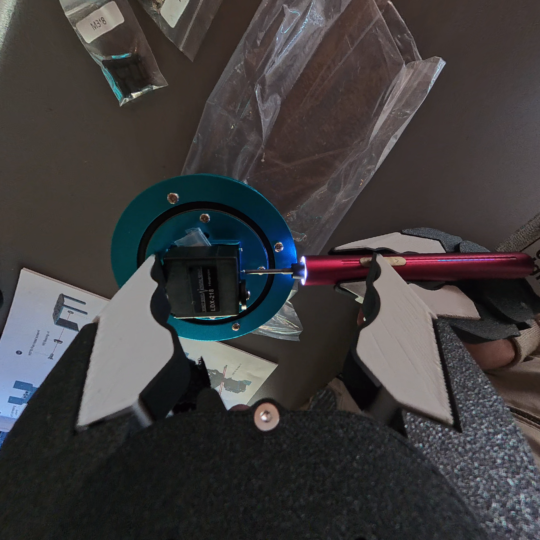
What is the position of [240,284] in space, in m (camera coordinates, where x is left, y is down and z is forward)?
(0.018, 0.008, 0.133)

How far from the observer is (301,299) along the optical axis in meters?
0.263

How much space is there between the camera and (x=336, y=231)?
233 mm

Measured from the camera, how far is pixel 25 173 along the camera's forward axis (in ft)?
0.589

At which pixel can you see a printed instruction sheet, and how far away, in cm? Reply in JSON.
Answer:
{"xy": [44, 336], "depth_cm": 23.9}

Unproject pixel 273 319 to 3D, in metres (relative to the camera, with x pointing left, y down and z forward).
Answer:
(-0.004, 0.058, 0.267)

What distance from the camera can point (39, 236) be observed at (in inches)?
7.86

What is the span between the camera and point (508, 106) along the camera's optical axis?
0.203 meters

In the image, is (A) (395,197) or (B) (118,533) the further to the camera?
(A) (395,197)

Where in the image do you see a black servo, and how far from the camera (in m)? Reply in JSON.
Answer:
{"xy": [201, 283], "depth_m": 0.125}

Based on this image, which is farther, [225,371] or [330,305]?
[225,371]

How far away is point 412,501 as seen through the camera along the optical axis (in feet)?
0.132

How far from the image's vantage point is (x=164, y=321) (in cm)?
9.4

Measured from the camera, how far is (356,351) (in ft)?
0.232

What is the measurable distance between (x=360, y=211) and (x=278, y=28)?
156mm

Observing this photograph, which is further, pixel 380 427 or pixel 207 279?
pixel 207 279

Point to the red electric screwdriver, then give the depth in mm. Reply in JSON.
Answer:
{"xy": [423, 264], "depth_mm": 150}

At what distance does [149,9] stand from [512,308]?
12.71 inches

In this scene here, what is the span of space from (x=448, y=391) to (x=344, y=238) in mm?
191

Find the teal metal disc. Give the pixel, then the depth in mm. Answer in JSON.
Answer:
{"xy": [201, 189], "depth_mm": 130}

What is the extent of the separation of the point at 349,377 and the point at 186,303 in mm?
94
